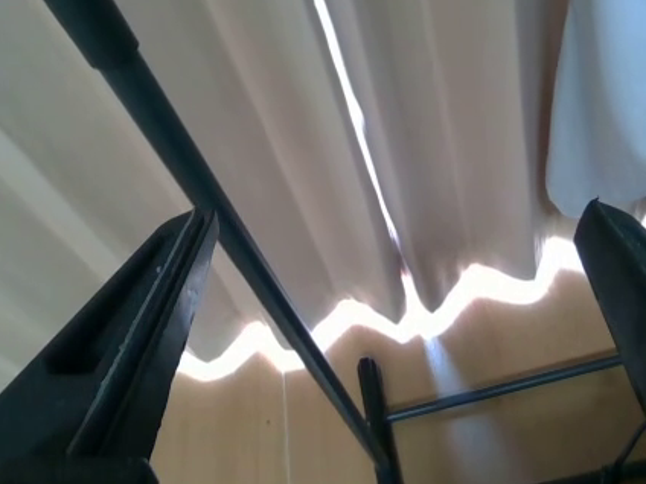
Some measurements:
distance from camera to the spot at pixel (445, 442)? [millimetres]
736 mm
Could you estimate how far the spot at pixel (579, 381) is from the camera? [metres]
0.730 m
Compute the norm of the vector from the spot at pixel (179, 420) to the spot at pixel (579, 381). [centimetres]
68.5 cm
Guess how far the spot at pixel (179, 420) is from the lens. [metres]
0.901 m
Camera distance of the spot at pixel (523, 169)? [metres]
0.589 m
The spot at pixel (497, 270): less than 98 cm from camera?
Yes
